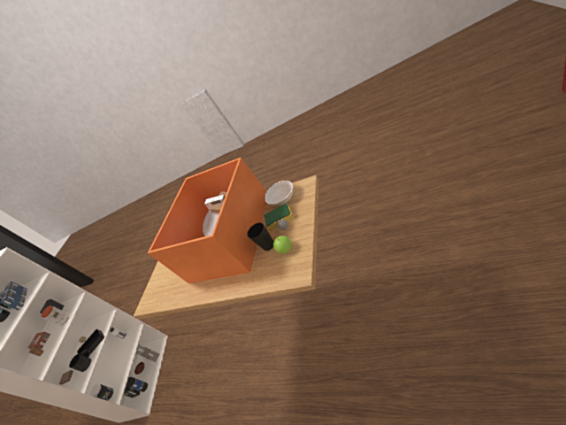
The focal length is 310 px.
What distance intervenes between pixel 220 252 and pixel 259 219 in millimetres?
266

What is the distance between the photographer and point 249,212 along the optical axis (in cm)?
118.6

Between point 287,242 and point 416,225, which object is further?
point 416,225

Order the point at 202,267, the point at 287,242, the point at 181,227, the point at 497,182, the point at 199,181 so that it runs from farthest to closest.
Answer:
the point at 497,182, the point at 199,181, the point at 181,227, the point at 202,267, the point at 287,242

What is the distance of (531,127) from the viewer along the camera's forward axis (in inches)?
79.24

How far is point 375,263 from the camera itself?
1.921 m

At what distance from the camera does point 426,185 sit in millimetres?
2123

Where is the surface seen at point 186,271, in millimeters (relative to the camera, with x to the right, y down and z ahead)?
(-364, 221, 1150)

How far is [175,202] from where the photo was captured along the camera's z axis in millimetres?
1253

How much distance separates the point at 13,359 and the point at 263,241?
67.36 inches

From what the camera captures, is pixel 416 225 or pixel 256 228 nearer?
pixel 256 228

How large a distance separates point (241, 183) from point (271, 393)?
4.060ft

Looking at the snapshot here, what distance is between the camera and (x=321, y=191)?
103.34 inches

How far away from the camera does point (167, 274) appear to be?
133.1 centimetres

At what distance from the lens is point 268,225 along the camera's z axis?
1.167 metres

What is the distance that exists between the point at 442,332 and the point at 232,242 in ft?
3.810

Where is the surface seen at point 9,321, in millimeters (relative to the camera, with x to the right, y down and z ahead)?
(-1435, 573, 1605)
